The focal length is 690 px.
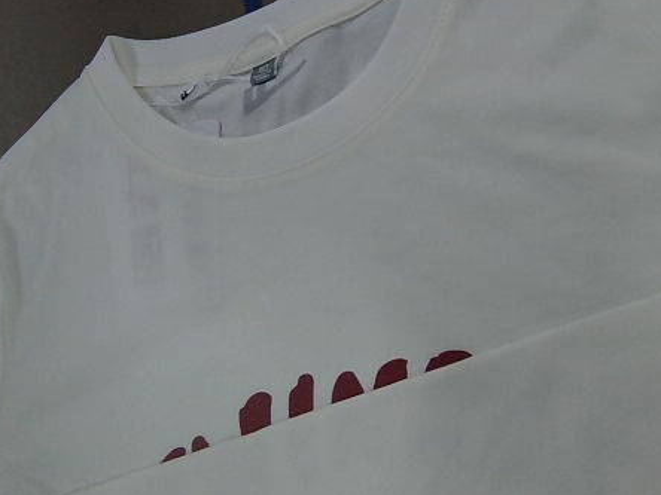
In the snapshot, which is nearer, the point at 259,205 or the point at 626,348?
the point at 626,348

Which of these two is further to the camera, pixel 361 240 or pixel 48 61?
pixel 48 61

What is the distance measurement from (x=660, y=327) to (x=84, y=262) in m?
0.276

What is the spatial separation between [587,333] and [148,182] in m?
0.222

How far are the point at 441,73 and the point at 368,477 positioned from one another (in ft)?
0.583

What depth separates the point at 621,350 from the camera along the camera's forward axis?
10.42 inches

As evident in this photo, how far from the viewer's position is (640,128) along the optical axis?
269 millimetres

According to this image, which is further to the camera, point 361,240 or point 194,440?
point 194,440

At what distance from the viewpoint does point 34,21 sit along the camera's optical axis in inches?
15.52

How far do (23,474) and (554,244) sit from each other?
29.4 cm

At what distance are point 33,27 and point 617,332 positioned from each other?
1.147ft

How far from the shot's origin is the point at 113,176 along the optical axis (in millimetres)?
363

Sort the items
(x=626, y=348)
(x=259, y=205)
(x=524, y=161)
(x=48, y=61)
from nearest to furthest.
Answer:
(x=626, y=348), (x=524, y=161), (x=259, y=205), (x=48, y=61)

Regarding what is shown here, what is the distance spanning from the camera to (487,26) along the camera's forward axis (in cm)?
29.5

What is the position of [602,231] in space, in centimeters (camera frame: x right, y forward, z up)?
(10.7, 27.1, 0.7)

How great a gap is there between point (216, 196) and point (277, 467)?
130 mm

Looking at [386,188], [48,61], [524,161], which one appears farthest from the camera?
[48,61]

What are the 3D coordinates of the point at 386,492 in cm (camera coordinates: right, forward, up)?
(2.3, 29.4, -10.3)

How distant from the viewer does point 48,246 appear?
0.375 m

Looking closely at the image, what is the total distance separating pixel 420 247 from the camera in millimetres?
298

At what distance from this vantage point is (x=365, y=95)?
314 millimetres

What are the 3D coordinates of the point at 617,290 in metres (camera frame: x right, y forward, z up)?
(0.110, 0.267, -0.017)

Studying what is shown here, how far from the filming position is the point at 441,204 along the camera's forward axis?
0.296m
